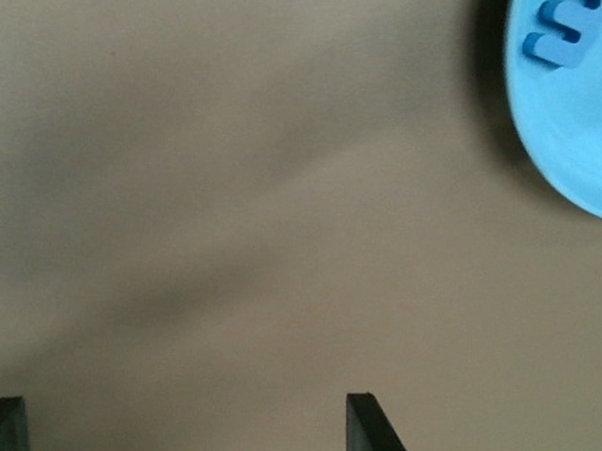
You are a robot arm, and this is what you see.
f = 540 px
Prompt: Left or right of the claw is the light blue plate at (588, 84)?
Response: Right

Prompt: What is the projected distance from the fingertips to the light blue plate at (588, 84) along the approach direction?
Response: Roughly 8.2 cm

